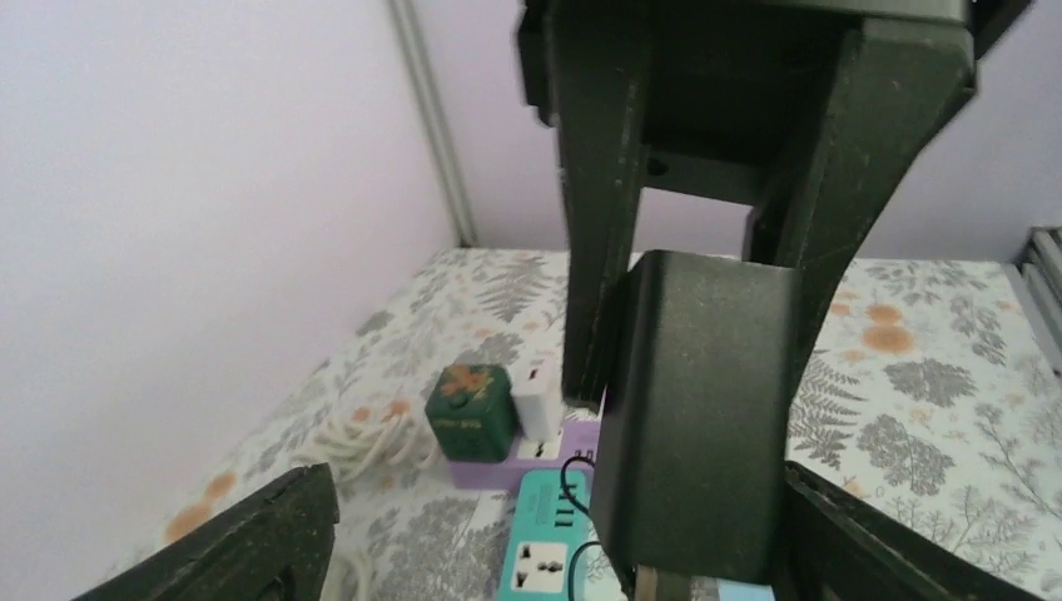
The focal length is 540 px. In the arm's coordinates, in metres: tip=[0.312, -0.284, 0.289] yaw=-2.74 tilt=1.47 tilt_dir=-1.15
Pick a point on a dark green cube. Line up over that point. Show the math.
Dark green cube: at (470, 410)
Going straight down, the gripper lands: below the picture
Error right in the picture: about -0.092 m
Error up in the picture: about 0.240 m
Picture right, in the arm's axes = (cos(yaw), sin(yaw)) = (cos(-2.74), sin(-2.74)) = (-0.920, -0.391)
Picture up, in the arm's axes = (-sin(yaw), cos(yaw)) = (0.391, -0.920)
Move = error right * picture right + error up * picture up = -0.092 * (-0.920, -0.391) + 0.240 * (0.391, -0.920) = (0.178, -0.185) m
New position = tip + move = (0.312, -0.284) + (0.178, -0.185) = (0.490, -0.469) m
Length of the move = sqrt(0.178^2 + (-0.185)^2) = 0.257 m
Lined up to begin with (within 0.02 m)? 0.257 >= 0.02, so no
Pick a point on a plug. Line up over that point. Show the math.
Plug: at (536, 378)
Going straight down, the gripper lands: below the picture
Error right in the picture: about -0.043 m
Error up in the picture: about 0.272 m
Picture right, in the arm's axes = (cos(yaw), sin(yaw)) = (cos(-2.74), sin(-2.74)) = (-0.920, -0.391)
Picture up, in the arm's axes = (-sin(yaw), cos(yaw)) = (0.391, -0.920)
Move = error right * picture right + error up * picture up = -0.043 * (-0.920, -0.391) + 0.272 * (0.391, -0.920) = (0.146, -0.233) m
New position = tip + move = (0.312, -0.284) + (0.146, -0.233) = (0.458, -0.517) m
Length of the move = sqrt(0.146^2 + (-0.233)^2) = 0.275 m
Lined up to begin with (within 0.02 m)? 0.275 >= 0.02, so no
